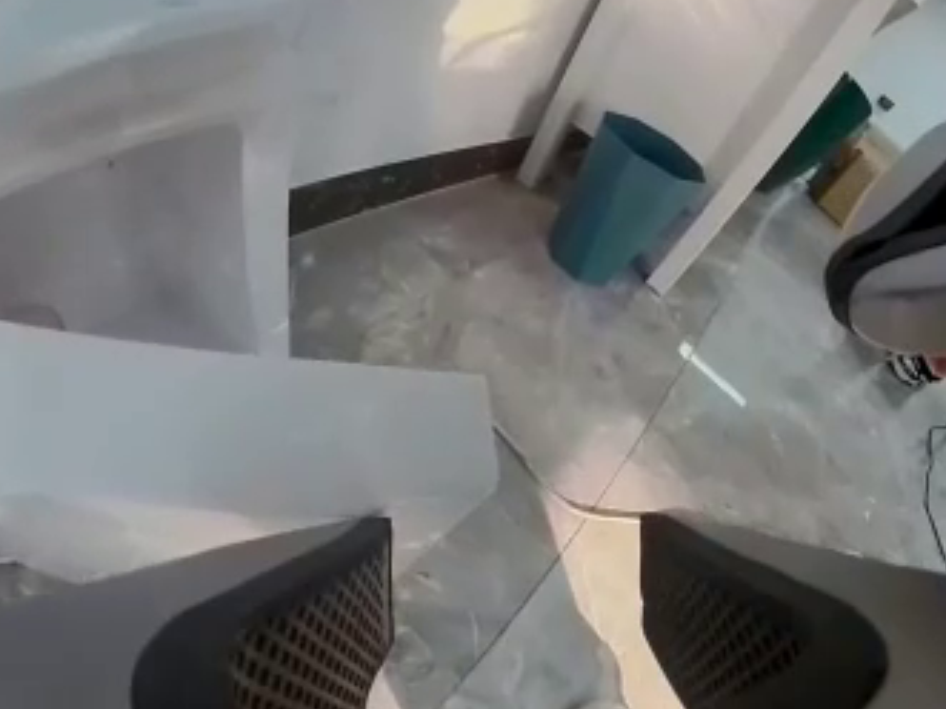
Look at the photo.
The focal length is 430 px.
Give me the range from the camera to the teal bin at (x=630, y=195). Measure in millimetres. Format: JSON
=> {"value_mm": 711}
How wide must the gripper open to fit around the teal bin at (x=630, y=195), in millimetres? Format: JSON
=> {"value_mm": 189}
